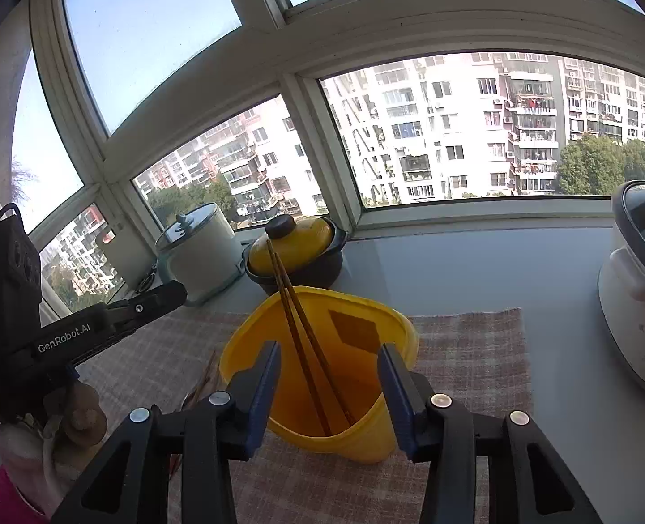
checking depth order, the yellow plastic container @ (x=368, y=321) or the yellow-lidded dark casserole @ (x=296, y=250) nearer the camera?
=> the yellow plastic container
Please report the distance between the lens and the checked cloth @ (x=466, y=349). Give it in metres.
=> around 0.278 metres
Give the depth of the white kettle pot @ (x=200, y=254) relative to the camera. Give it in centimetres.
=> around 50.9 centimetres
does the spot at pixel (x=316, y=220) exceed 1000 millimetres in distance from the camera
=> nope
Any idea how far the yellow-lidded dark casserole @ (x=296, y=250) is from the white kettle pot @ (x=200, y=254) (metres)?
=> around 0.227 metres
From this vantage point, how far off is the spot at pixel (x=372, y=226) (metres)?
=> around 0.541 metres
